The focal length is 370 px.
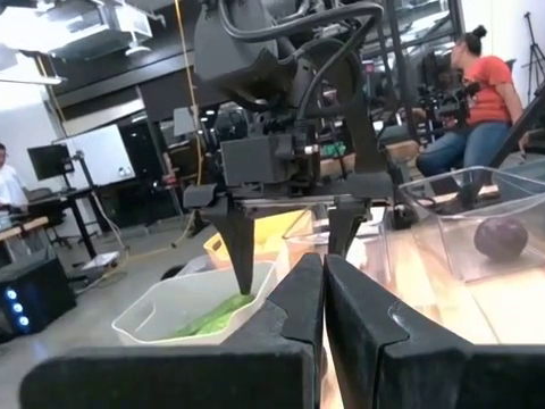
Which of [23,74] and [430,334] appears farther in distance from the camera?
[23,74]

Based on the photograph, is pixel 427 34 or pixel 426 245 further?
pixel 427 34

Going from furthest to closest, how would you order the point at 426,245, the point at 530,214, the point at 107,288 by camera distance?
the point at 107,288 > the point at 426,245 > the point at 530,214

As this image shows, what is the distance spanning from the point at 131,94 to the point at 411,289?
4.808 metres

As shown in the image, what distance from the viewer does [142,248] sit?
15.784 ft

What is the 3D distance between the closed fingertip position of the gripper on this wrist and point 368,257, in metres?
0.450

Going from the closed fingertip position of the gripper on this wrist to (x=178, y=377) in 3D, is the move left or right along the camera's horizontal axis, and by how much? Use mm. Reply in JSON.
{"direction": "left", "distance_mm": 24}

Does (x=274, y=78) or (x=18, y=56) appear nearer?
(x=274, y=78)

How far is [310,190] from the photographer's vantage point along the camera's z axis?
31.6 cm

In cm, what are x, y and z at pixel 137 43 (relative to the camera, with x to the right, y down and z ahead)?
(-162.3, -194.3, 451.2)

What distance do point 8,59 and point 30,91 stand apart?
1.417 feet

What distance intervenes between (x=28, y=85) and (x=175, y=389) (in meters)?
5.791

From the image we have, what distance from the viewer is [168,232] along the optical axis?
5108mm

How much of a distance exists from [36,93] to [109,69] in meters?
1.045

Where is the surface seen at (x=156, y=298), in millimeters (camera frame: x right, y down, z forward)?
(-173, 140, 553)

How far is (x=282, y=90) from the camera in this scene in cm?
29.2

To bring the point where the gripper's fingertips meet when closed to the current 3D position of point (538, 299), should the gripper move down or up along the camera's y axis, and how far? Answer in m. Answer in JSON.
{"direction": "down", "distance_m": 0.087}

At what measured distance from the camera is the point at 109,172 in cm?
433.3

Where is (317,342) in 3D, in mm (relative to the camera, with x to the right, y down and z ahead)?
(8, 24, 63)

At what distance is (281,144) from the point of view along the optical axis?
10.32 inches

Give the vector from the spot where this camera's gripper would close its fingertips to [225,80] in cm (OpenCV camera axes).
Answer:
(-4.7, -10.7, 14.9)

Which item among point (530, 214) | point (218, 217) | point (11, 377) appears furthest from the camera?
point (11, 377)

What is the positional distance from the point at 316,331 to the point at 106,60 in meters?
5.297

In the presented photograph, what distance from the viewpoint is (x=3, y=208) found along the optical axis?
3516mm

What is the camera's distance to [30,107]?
15.377 feet

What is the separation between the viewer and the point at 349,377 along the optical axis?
0.077m

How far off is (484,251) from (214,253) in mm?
452
